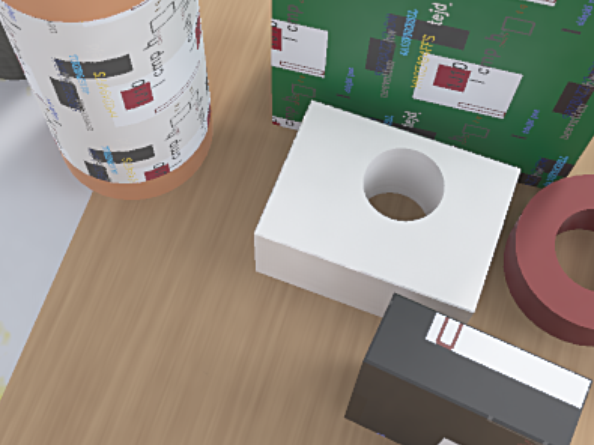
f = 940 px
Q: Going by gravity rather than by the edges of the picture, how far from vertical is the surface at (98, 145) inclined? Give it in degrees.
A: 0
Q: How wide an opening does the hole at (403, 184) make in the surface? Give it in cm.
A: 2.8
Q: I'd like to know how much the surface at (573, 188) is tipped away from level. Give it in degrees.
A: 0
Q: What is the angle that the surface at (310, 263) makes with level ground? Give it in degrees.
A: 90
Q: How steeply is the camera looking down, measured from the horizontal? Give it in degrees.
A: 67
